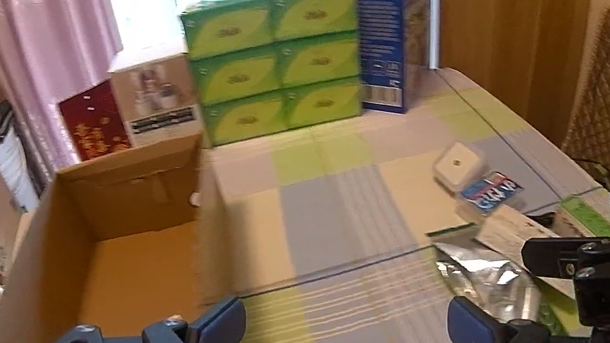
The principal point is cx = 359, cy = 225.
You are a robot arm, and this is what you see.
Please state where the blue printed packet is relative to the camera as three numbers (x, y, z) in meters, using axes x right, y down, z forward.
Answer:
0.179, -0.016, 0.469
